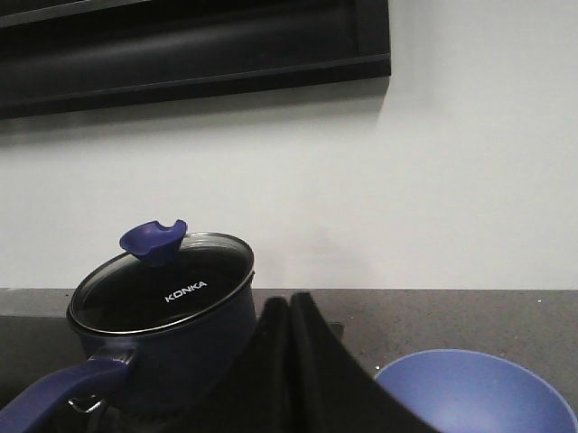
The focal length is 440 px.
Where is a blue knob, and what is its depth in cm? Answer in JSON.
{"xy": [154, 240], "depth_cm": 41.2}
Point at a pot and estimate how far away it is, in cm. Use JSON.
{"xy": [172, 346], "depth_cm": 35.6}
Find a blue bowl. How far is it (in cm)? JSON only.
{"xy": [480, 393], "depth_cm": 38.7}
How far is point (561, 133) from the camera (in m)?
0.548
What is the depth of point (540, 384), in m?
0.349
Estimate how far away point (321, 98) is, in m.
0.592
